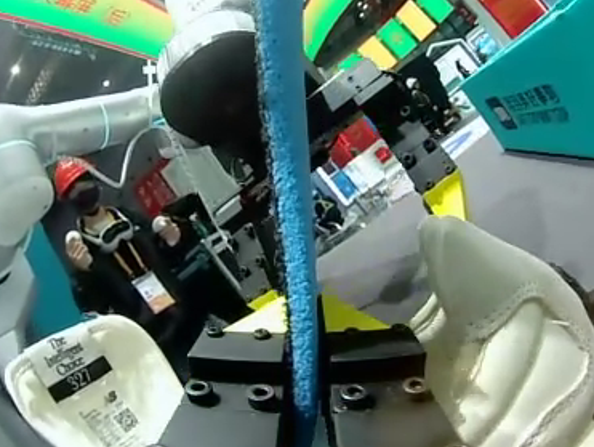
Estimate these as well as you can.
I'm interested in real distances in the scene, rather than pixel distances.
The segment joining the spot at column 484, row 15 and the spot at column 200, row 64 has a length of 7.96 m.
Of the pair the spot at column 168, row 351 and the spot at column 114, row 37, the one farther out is the spot at column 114, row 37.
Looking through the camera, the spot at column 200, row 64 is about 0.13 m away.
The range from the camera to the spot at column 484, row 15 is 5.46 m.
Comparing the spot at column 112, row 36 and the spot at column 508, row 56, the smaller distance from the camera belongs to the spot at column 508, row 56.
